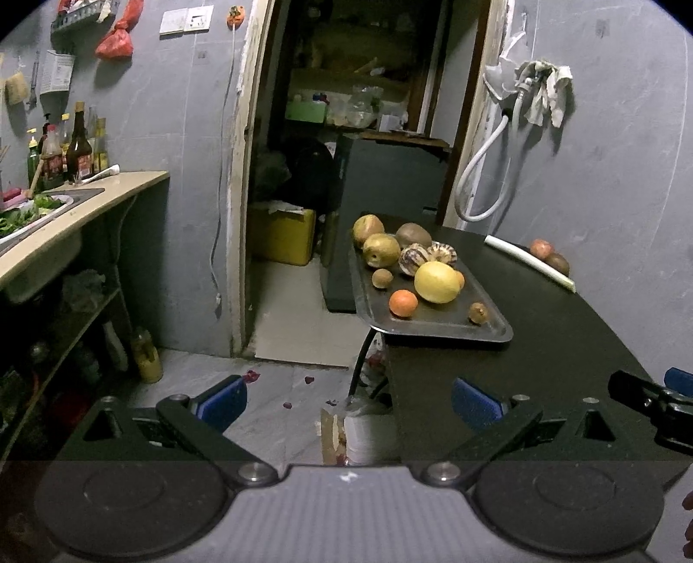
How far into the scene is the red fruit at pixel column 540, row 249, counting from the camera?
About 0.668 metres.
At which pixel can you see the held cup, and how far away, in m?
I can't tell, because I don't see any held cup.
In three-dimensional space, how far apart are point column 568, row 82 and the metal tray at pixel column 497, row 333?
Looks like 0.754 metres.
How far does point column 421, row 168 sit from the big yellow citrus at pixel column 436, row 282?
Estimated: 1.059 metres.
